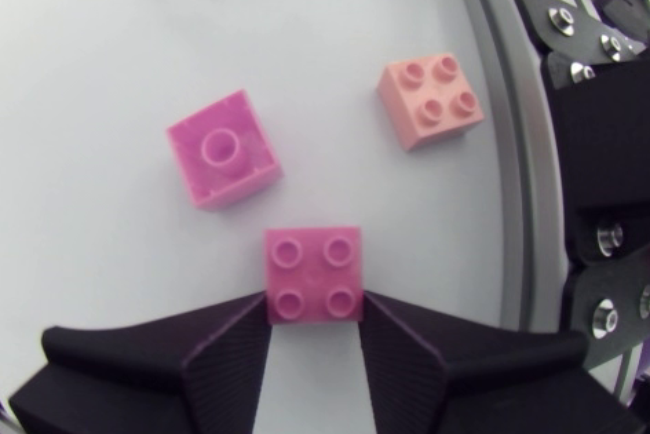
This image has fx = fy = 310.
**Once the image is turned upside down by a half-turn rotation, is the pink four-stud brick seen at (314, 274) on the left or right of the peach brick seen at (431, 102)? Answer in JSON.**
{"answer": "right"}

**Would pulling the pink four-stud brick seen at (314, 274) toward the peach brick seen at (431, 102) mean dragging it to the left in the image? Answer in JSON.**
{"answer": "no"}

